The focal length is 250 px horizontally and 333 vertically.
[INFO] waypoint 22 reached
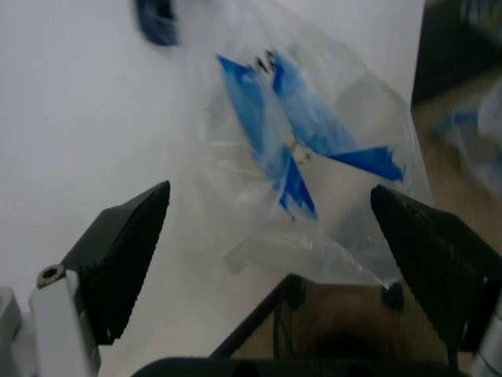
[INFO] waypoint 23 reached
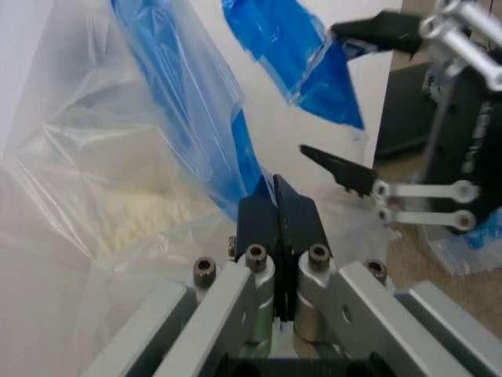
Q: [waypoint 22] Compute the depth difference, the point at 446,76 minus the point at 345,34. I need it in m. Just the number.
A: 0.472
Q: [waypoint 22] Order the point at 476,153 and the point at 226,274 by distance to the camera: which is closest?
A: point at 226,274
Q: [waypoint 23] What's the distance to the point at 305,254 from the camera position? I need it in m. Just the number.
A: 0.091
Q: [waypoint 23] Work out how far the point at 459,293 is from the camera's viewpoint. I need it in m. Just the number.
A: 0.631
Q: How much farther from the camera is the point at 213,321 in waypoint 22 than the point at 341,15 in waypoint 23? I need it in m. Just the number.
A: 0.131
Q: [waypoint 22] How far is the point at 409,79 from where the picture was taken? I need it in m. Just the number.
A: 0.631
